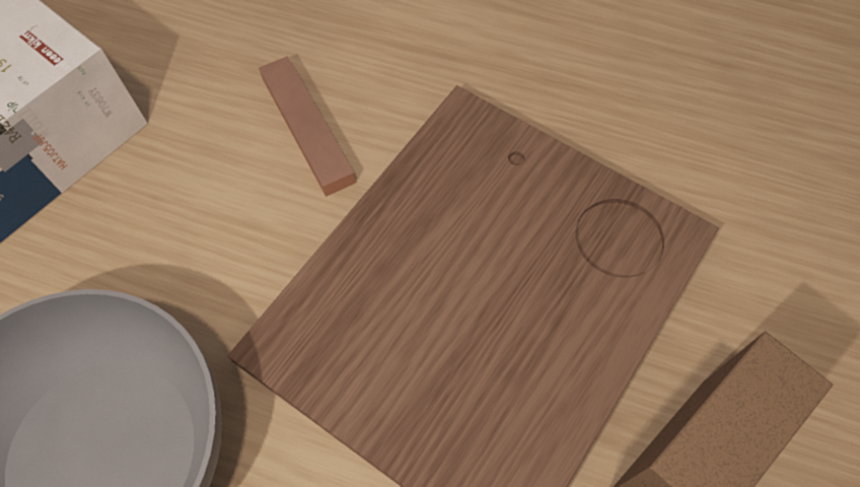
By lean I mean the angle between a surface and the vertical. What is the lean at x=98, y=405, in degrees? 90
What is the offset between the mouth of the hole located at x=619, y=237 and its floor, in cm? 0.4
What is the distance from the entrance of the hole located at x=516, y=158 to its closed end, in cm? 0.4
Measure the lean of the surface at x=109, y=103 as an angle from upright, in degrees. 0
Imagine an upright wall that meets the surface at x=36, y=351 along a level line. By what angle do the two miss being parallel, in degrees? 31
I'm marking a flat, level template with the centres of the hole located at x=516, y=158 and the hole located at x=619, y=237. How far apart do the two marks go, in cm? 7.2
